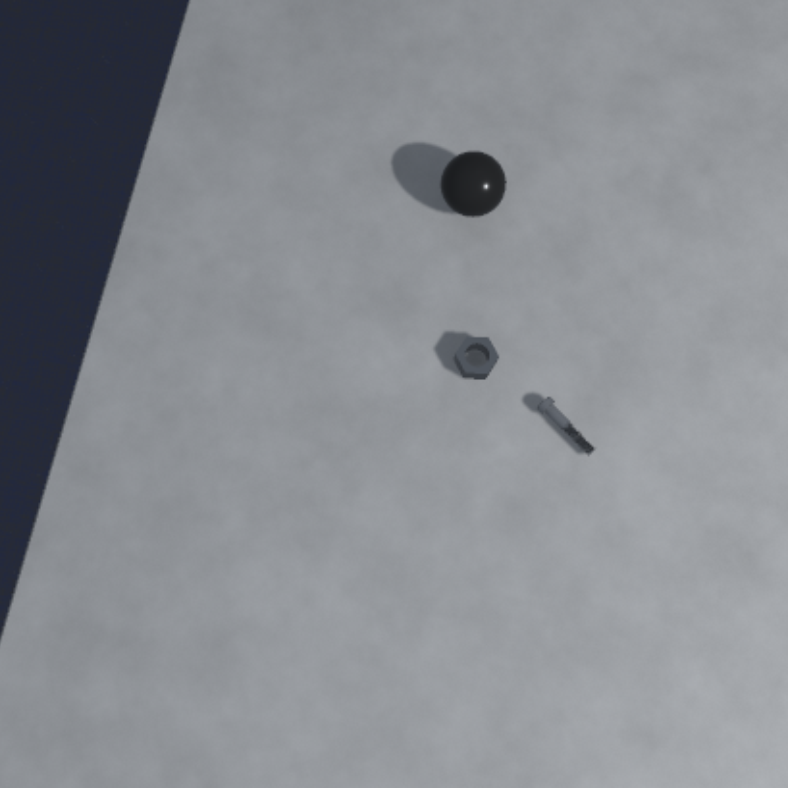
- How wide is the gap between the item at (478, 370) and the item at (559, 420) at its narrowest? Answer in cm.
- 5 cm
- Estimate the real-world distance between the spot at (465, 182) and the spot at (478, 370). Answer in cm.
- 16 cm
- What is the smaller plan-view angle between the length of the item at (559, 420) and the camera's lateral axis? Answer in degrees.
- 47°
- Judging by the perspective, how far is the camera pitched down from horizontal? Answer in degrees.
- 74°
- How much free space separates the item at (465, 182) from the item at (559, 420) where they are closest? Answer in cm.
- 17 cm
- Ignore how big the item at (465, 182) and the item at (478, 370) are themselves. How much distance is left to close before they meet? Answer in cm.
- 11 cm
